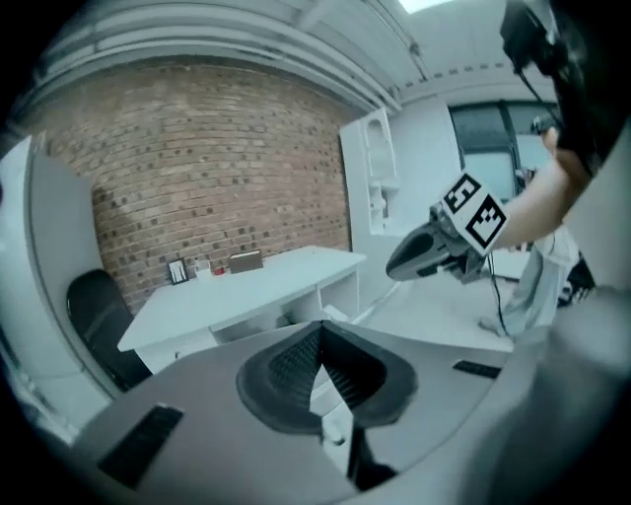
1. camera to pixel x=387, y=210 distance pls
Approximately 230.3 cm.
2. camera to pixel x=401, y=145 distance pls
Approximately 185.5 cm.
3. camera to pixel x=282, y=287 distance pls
Approximately 61.2 cm.
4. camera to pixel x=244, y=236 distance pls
Approximately 97.5 cm.
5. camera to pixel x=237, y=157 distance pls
Approximately 85.2 cm.
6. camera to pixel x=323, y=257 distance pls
Approximately 94.5 cm.
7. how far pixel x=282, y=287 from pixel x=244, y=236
Approximately 57.4 cm.
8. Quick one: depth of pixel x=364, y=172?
Approximately 129.2 cm.
